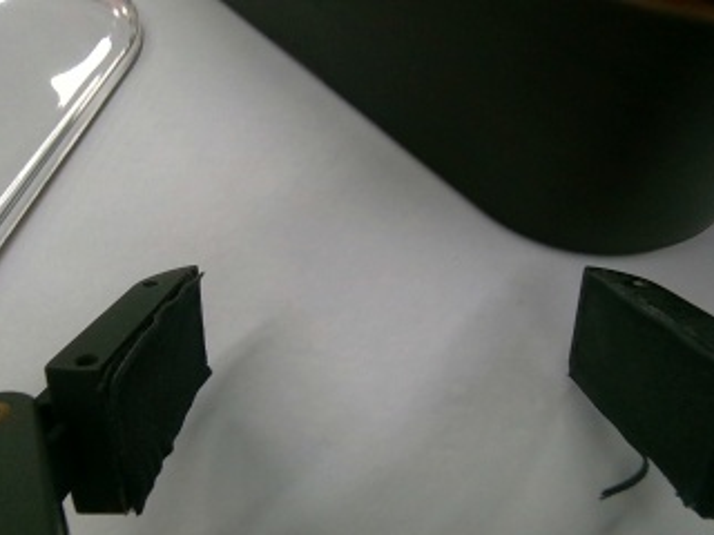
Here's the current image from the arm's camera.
[request] Depth to the spot at (565, 224), please.
Options: 6cm | 12cm
[reply] 12cm
[request] Does the spot at (389, 357) sit beyond the 7.2cm mark from the camera?
Options: Yes | No
[reply] Yes
[request] Tell me the distance between the camera and the spot at (293, 351).
Options: 18cm | 11cm
[reply] 11cm
[request] Based on this photo, what's the distance between the spot at (389, 357) and the spot at (7, 39)?
Options: 18cm | 39cm | 179cm | 83cm
[reply] 18cm
[request] depth of the spot at (7, 39)
Options: 24cm | 17cm
[reply] 17cm
[request] Find the distance between the spot at (674, 108) and the camera.
Options: 6cm | 13cm | 8cm
[reply] 8cm
